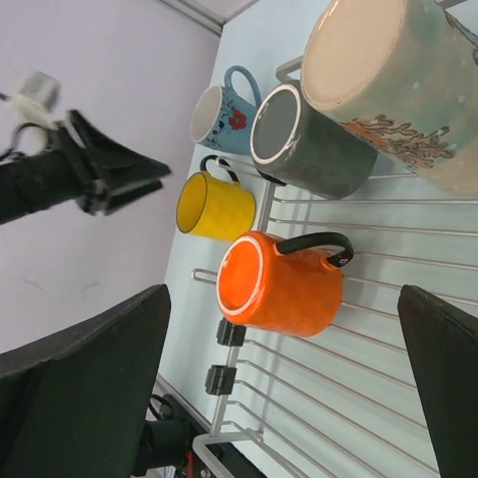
1. Which object lies further away from the lens, the beige mug at [410, 82] or the dish rack? Answer in a sentence.
Between the beige mug at [410, 82] and the dish rack, the one lying at greater depth is the dish rack.
2. Would the orange mug at [280, 285] make it through a 8 cm-wide passage? True or false?
false
3. Tell me how far it is between the dish rack at [324, 407] and the yellow mug at [215, 209]. Answer in cm. Answer in a sentence.
A string stretched from the dish rack at [324, 407] to the yellow mug at [215, 209] would measure 28 cm.
